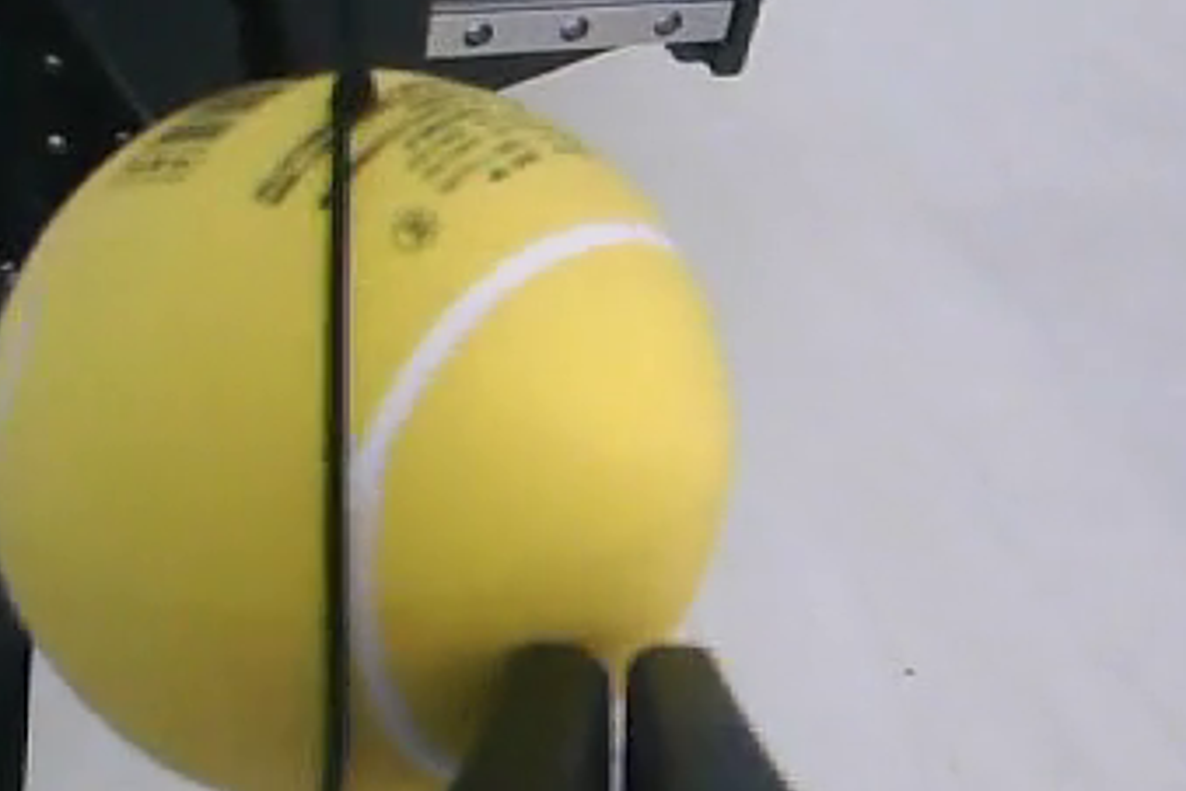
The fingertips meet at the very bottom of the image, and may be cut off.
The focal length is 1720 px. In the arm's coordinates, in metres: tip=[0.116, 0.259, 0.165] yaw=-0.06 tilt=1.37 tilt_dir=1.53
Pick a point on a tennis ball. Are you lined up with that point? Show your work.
Tennis ball: at (358, 484)
Spot straight below the gripper: (624, 760)
Gap right in the picture ≈ -0.016 m
Gap up in the picture ≈ 0.004 m
Picture right, in the arm's axes = (cos(yaw), sin(yaw)) = (cos(-0.06), sin(-0.06)) = (0.998, -0.060)
Picture up, in the arm's axes = (-sin(yaw), cos(yaw)) = (0.060, 0.998)
Move = gap right * picture right + gap up * picture up = -0.016 * (0.998, -0.060) + 0.004 * (0.060, 0.998) = (-0.016, 0.005) m
Target = tip + move = (0.116, 0.259) + (-0.016, 0.005) = (0.100, 0.264) m
Length of the move = sqrt((-0.016)^2 + 0.005^2) = 0.017 m
Lined up (within 0.02 m)? 0.017 < 0.02, so yes
